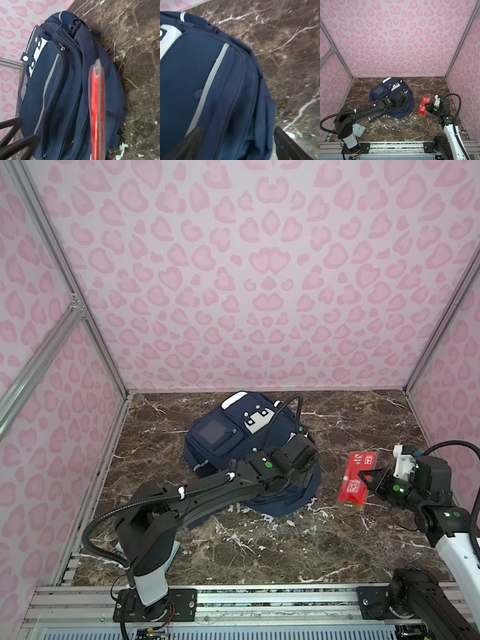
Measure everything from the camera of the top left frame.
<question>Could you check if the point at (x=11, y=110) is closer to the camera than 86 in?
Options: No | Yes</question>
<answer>Yes</answer>
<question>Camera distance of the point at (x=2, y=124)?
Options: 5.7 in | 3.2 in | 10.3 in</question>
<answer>10.3 in</answer>
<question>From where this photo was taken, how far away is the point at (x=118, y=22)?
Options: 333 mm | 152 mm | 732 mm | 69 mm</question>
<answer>333 mm</answer>
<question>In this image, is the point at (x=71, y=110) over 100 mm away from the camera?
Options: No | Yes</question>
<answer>Yes</answer>
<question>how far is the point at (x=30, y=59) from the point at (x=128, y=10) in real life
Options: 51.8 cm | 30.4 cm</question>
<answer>30.4 cm</answer>
